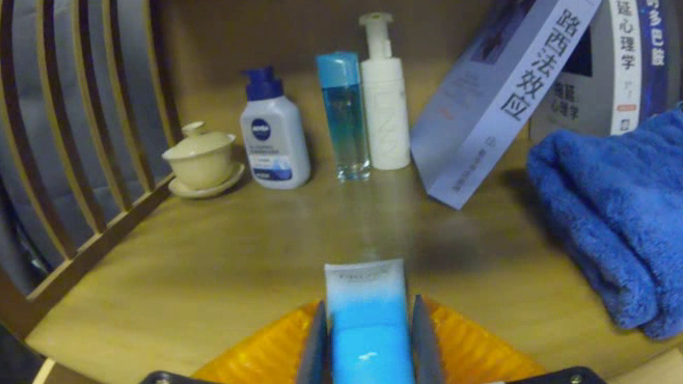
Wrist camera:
Q1. i need the depth for pixel [336, 195]
A: 30.9 cm
B: 50.9 cm
A1. A

Q2. Depth to the blue towel at [659, 214], please.
A: 10.3 cm
B: 16.1 cm
A2. A

Q3. I'm trying to figure out if the counter at [239, 255] or the blue tube at [370, 350] is closer to the camera. Which?
A: the counter
B: the blue tube
A3. B

Q4. If I'm looking through this camera, how far away is the bottles at [343, 110]?
A: 121.1 cm
B: 75.7 cm
C: 29.6 cm
D: 47.3 cm
A4. C

